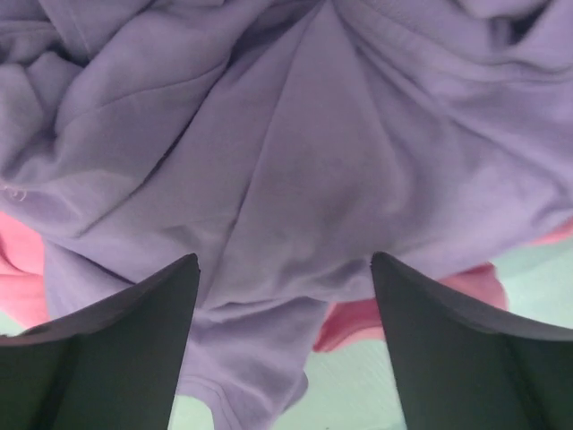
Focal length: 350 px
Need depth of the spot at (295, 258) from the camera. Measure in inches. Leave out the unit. 5.6
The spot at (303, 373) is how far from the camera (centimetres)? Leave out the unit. 17.9
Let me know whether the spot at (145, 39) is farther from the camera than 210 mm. no
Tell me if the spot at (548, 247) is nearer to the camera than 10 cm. no
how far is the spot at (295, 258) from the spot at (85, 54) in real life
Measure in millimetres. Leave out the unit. 102
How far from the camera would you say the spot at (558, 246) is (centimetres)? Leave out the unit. 20.0
